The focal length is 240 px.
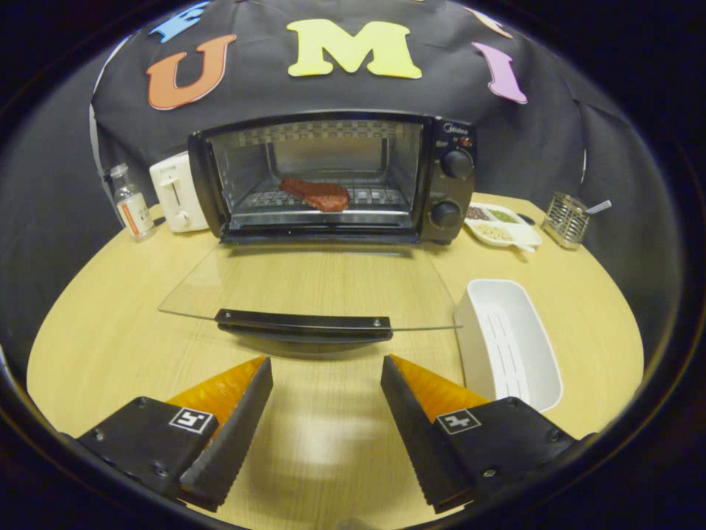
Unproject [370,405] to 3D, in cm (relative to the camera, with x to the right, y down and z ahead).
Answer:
(1.6, 12.1, 14.8)

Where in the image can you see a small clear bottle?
(132, 202)

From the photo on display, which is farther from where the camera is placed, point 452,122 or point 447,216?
point 447,216

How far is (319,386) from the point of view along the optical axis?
6.39 inches

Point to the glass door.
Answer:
(309, 283)

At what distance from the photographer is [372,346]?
0.646 ft

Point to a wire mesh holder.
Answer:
(565, 218)

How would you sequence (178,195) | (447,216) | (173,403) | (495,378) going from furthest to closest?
(178,195) → (447,216) → (495,378) → (173,403)

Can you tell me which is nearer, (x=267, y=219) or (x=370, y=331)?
(x=370, y=331)

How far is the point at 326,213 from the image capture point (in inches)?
11.86

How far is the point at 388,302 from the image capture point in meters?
0.243

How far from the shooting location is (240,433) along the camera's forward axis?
0.068 meters

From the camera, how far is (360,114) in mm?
205

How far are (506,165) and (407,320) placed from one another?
71.6 cm

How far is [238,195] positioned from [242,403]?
32.4 centimetres

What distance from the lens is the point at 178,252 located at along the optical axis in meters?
0.318

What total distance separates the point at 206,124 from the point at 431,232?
653 millimetres

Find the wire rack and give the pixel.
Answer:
(368, 197)

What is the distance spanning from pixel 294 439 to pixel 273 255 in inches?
10.22

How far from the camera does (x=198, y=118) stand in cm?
41.9

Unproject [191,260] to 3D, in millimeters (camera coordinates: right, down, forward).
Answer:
(-245, -8, 300)
